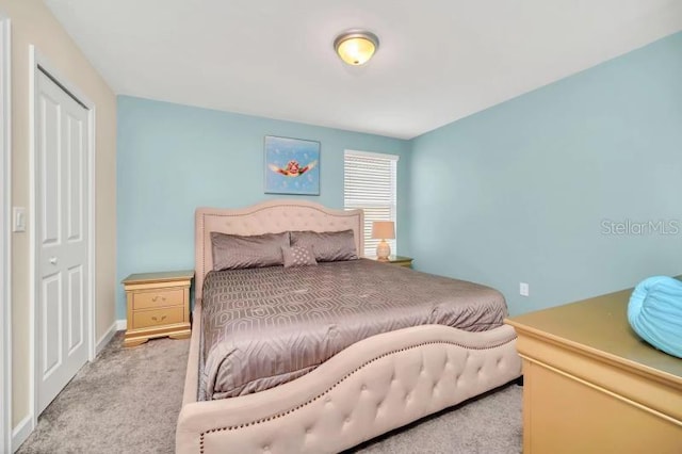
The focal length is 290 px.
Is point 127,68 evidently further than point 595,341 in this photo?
Yes

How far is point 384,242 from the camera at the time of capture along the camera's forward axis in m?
3.97

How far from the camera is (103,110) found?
8.48ft

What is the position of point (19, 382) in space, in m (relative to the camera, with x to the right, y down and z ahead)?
(-1.61, 0.77, 1.46)

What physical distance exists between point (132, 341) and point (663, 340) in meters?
3.26

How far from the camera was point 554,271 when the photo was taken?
104 inches

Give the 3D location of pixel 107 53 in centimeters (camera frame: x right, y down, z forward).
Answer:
(-176, -131, 221)

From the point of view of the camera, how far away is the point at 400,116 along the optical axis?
138 inches

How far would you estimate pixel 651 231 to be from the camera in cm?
207

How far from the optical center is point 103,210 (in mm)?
2592

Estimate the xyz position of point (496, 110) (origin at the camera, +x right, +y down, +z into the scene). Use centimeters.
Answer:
(167, -126, 315)

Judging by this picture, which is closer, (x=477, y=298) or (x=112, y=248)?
(x=477, y=298)

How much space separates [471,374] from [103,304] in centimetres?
298

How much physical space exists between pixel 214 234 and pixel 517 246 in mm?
3097

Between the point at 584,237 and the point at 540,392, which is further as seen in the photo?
the point at 584,237

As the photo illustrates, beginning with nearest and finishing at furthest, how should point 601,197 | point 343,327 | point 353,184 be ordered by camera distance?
point 343,327, point 601,197, point 353,184

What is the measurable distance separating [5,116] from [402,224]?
4018 millimetres

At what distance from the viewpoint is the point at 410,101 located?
306 centimetres

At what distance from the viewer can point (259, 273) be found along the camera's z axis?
2598mm

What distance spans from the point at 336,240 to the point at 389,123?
166 centimetres

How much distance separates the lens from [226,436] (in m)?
1.10

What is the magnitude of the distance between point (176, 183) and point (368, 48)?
239 cm

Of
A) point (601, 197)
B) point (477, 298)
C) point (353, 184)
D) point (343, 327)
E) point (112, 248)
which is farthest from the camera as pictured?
point (353, 184)
